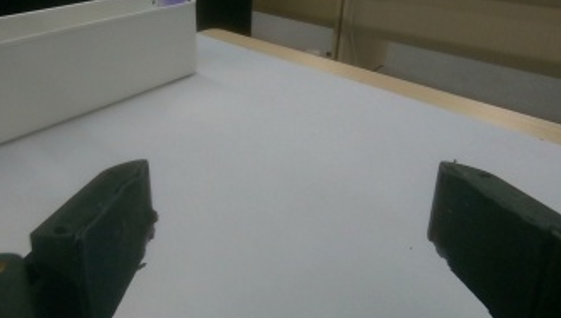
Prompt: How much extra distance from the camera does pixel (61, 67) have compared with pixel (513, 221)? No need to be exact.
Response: approximately 11 inches

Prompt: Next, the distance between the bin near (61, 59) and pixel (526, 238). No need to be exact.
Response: approximately 16 inches

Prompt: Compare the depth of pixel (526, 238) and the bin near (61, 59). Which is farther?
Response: the bin near (61, 59)

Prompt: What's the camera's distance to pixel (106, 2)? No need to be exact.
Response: approximately 18 inches

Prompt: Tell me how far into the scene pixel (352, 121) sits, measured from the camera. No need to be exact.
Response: approximately 16 inches

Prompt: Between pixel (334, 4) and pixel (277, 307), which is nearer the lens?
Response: pixel (277, 307)

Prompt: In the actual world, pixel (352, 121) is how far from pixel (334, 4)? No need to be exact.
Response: approximately 56 inches

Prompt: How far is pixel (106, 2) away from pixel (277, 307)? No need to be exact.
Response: approximately 17 inches

